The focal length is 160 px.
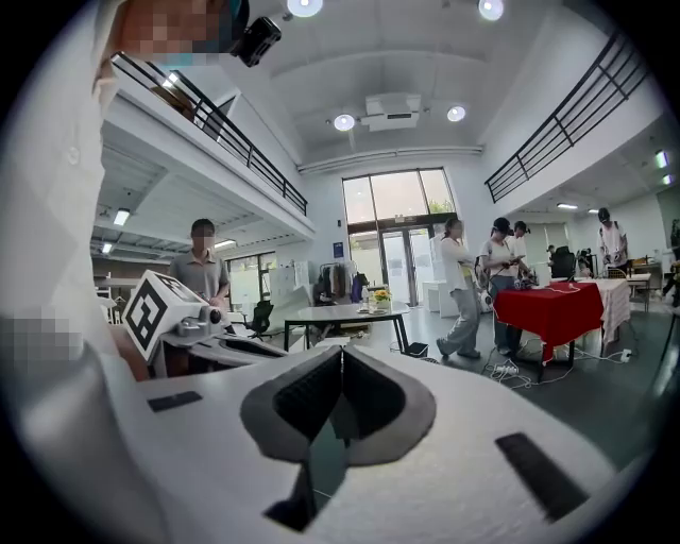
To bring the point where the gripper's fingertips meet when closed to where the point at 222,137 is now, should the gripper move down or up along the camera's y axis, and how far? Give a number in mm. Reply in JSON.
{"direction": "up", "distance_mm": 2184}

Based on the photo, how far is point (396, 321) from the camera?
5.690 ft

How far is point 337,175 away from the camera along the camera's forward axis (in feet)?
16.10

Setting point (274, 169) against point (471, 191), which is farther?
point (471, 191)

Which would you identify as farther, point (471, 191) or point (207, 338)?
point (471, 191)

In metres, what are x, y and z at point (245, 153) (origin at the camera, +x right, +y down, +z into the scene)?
(-1.806, -2.175, 2.391)

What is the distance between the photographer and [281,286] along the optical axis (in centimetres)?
457.4

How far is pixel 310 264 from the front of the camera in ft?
15.43

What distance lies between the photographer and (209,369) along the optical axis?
104 mm

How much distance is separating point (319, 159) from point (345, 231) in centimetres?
260.1

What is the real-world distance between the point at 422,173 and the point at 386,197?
1.58 m

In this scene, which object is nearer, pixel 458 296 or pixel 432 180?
pixel 458 296

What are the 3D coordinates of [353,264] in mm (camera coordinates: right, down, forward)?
(321, -117, 4331)

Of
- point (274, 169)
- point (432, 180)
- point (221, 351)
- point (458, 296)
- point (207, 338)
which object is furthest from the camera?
point (432, 180)

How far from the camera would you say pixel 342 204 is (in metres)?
4.82

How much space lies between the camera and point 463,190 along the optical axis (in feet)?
13.08

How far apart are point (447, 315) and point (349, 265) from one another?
2716 millimetres

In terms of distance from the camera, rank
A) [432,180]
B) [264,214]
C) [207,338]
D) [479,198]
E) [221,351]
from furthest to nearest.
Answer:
1. [432,180]
2. [479,198]
3. [264,214]
4. [207,338]
5. [221,351]

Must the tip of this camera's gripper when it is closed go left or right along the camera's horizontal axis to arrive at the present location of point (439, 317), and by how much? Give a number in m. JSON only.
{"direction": "right", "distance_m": 2.212}

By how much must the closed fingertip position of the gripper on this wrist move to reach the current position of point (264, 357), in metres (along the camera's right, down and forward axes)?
(-0.066, 0.031, 0.025)

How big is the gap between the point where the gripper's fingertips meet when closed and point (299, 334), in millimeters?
3402

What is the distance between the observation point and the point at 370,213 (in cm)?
482.3

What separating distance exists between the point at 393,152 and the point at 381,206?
1.72m

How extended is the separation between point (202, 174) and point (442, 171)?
6298mm

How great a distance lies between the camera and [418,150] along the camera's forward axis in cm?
396.7

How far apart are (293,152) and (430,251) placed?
4.86 metres

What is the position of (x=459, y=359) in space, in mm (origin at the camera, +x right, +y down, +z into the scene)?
(1358, 1053, 1455)
